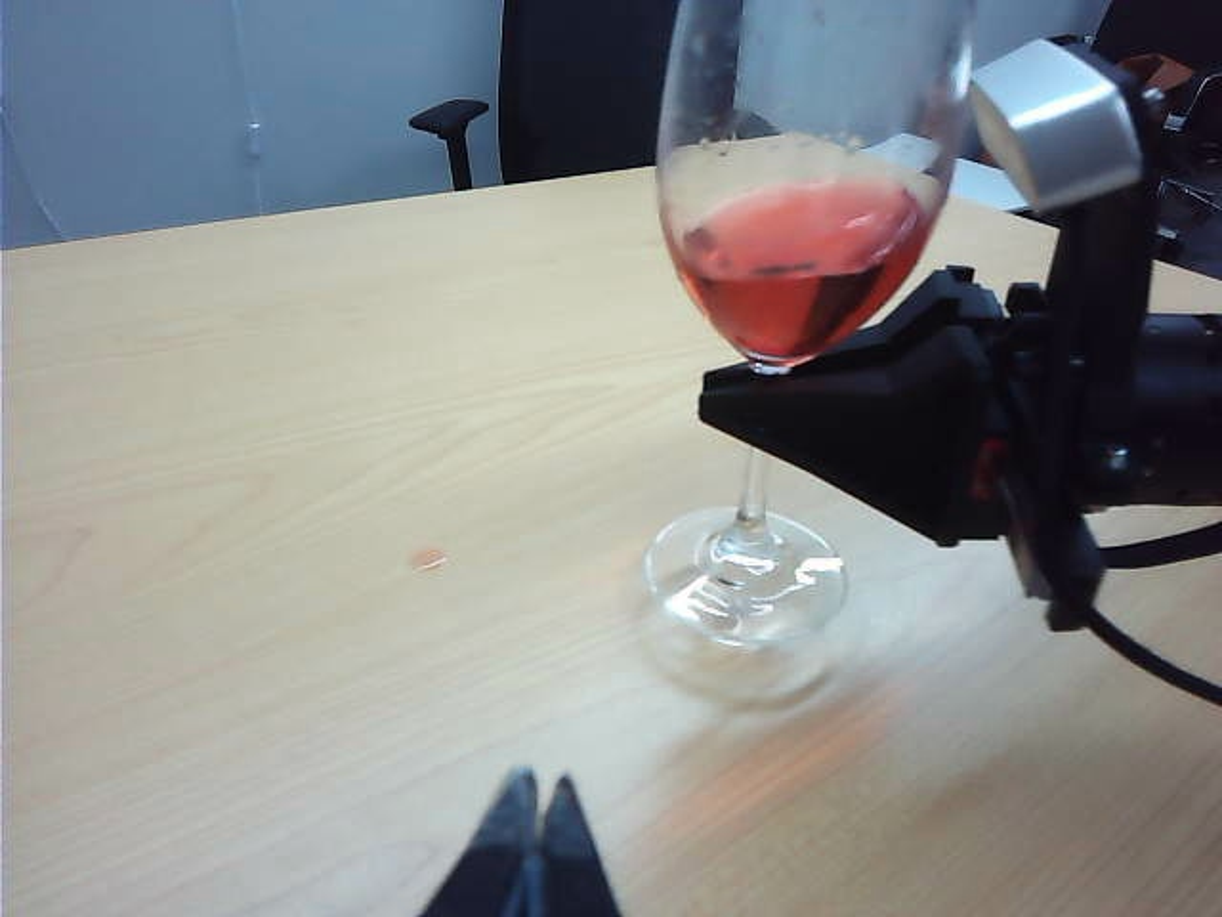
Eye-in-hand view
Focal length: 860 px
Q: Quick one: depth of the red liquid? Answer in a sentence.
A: The z-distance from the camera to the red liquid is 21.9 cm.
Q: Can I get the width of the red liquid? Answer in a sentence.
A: Width-wise, the red liquid comes in at 5.9 cm.
